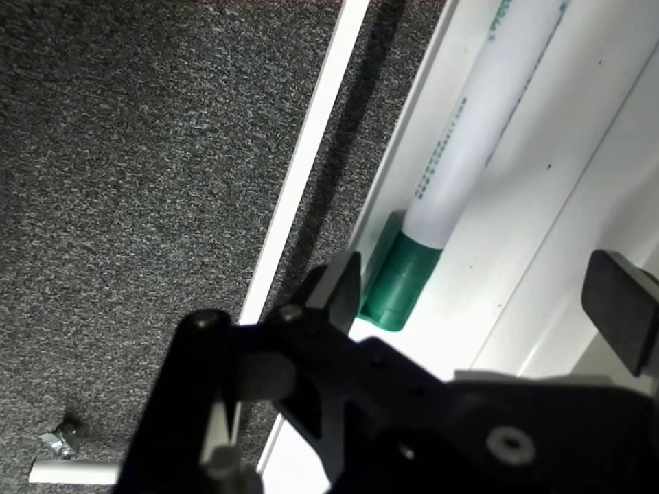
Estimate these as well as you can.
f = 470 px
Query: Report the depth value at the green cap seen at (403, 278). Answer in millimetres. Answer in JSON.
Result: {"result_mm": 157}
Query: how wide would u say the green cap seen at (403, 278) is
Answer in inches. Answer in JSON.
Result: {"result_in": 0.6}
